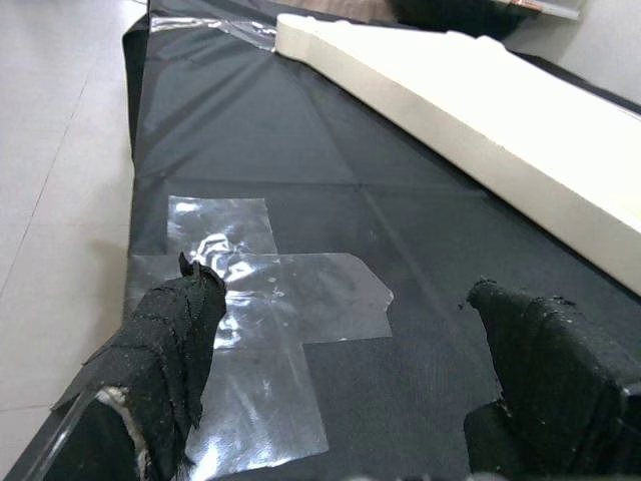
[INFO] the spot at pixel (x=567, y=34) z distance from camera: 85.8 cm
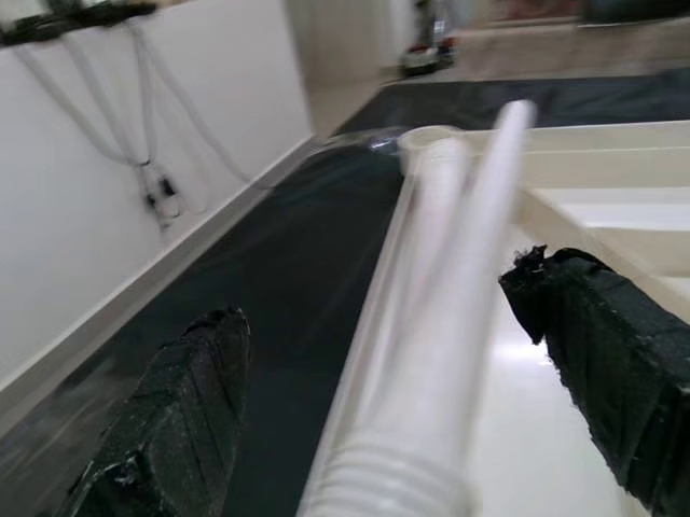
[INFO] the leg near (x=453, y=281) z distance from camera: 22.0 cm
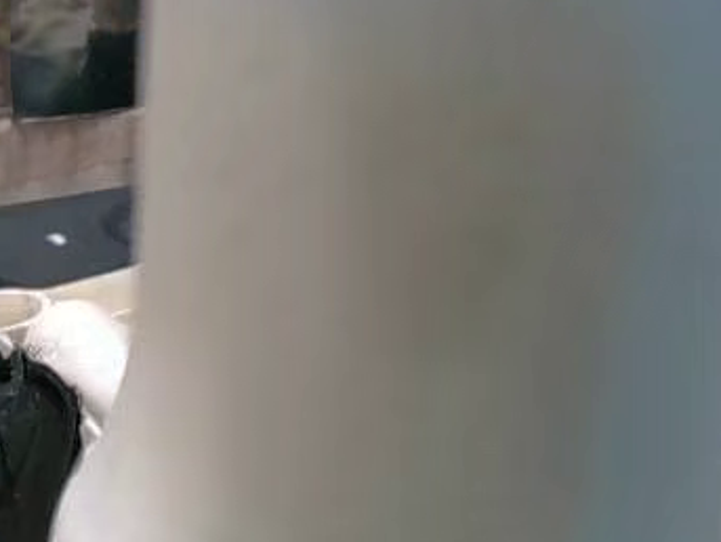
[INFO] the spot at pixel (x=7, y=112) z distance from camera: 96.0 cm
